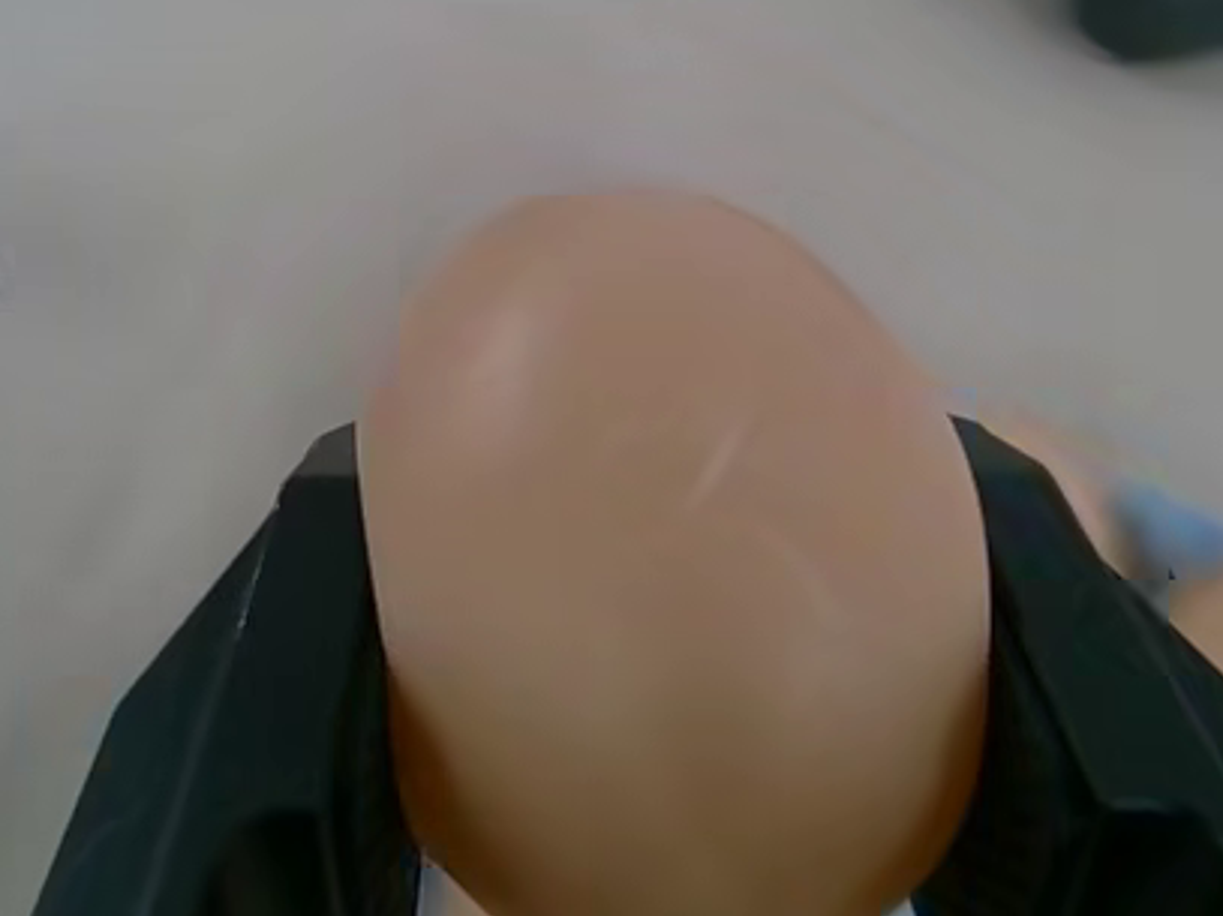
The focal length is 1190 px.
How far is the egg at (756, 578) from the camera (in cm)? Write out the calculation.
Real size ≈ 3.4 cm
Edge pixels: (379, 617), (983, 556)
Size in pixels = √((983 − 379)² + (617 − 556)²) = 607 px
Depth = focal length × real size / size in pixels = 1190 × 3.4 / 607 = 6.7 cm
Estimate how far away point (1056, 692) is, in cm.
6.1
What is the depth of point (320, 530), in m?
0.071
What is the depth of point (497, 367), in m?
0.068
